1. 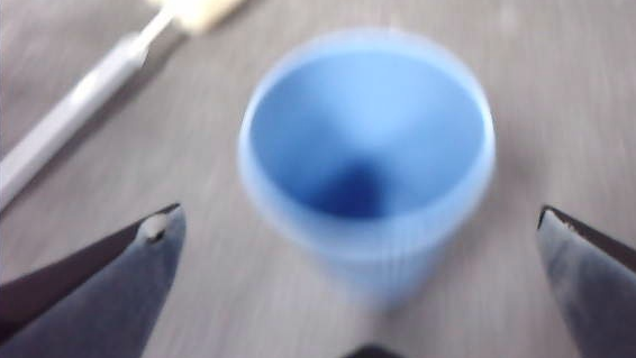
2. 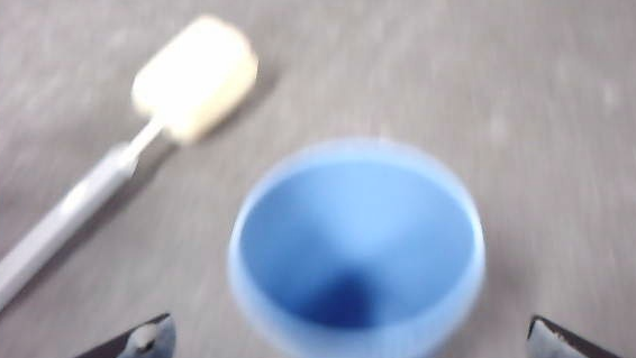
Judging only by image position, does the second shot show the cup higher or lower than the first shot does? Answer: lower
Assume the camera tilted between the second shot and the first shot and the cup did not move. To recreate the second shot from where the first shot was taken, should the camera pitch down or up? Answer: up
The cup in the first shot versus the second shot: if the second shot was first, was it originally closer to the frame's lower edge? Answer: yes
